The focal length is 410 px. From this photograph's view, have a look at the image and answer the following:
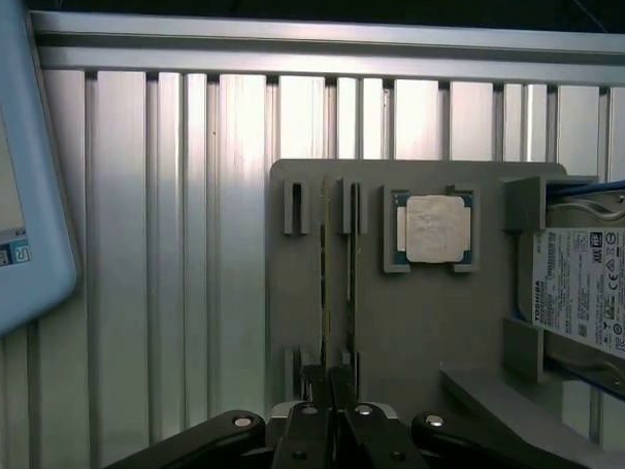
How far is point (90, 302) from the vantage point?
10.41 inches

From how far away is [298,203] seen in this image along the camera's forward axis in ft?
0.835

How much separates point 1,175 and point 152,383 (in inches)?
6.23

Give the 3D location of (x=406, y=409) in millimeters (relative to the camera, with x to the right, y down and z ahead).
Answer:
(65, 120, 276)

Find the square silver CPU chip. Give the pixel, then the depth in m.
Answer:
(434,230), 0.263 m

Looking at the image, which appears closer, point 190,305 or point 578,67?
point 190,305

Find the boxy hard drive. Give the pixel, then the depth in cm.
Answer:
(580,289), 21.8 cm

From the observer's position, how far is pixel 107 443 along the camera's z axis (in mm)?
267

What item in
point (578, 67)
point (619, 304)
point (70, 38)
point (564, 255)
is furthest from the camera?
point (578, 67)

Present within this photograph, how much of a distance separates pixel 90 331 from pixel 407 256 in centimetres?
21.5

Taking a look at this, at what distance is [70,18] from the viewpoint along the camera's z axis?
263 millimetres

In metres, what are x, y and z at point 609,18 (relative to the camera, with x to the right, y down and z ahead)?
(0.855, -0.624, 1.188)

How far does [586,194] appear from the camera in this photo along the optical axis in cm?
22.2

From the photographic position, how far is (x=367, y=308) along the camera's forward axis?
273mm

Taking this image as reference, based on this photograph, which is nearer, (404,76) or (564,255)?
(564,255)

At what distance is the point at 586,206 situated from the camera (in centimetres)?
21.6

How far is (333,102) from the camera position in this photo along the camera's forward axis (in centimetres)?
28.3

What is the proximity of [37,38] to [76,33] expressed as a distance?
26 millimetres

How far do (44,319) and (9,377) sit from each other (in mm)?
46
